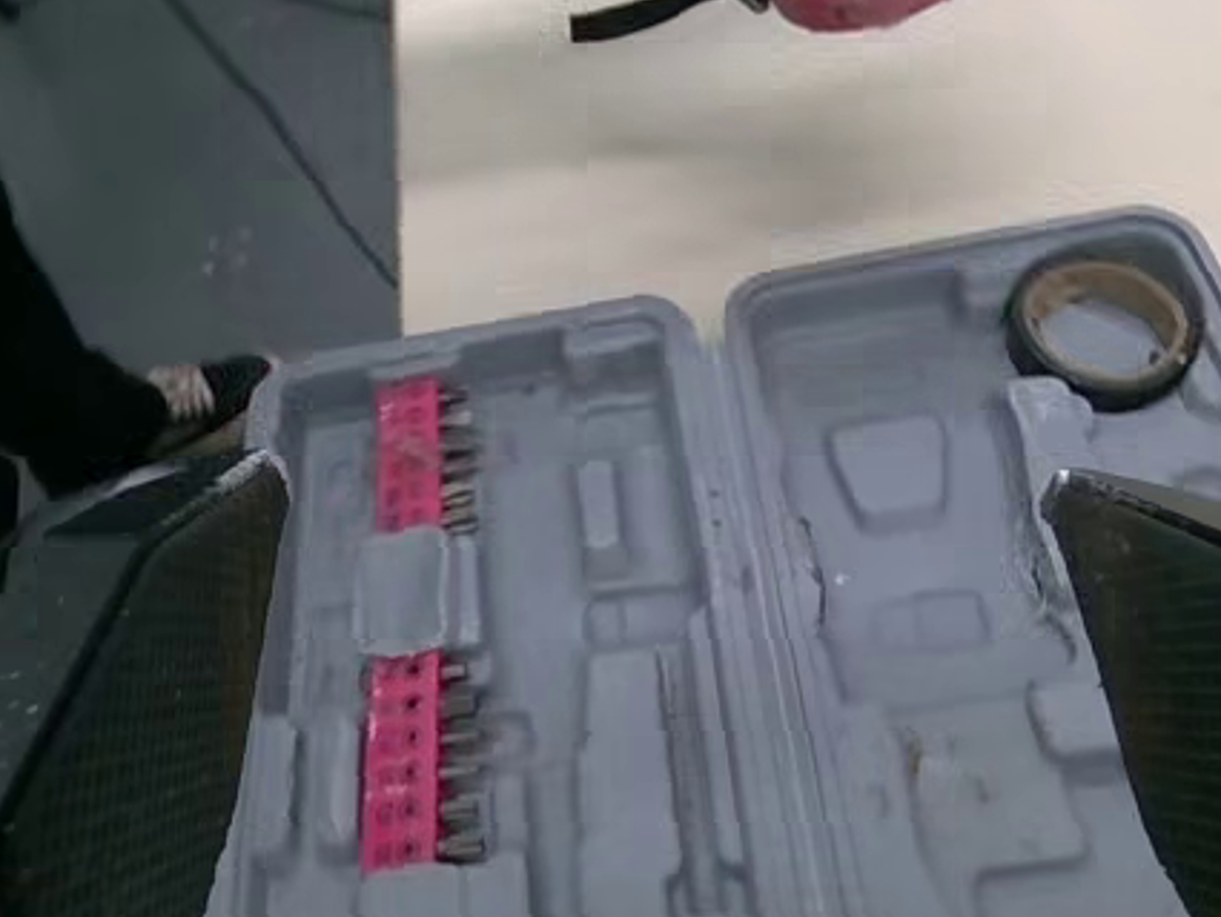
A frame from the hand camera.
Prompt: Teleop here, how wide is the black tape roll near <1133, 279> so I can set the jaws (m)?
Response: 0.044 m

